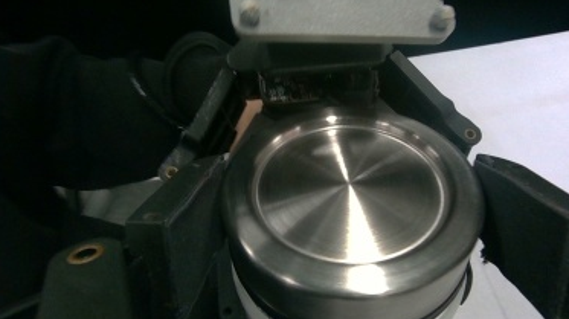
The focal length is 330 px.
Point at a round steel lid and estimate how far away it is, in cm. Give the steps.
Pixel: (353, 212)
Edges: (224, 216), (479, 227)
Size in pixels = √((479 − 224)² + (227 − 216)²) = 255 px
Actual size ≈ 5.9 cm
Distance = focal length × actual size ÷ size in pixels = 330 × 5.9 ÷ 255 = 7.6 cm
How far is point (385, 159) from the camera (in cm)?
9.0
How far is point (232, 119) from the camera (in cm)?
14.5
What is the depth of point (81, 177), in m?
0.32
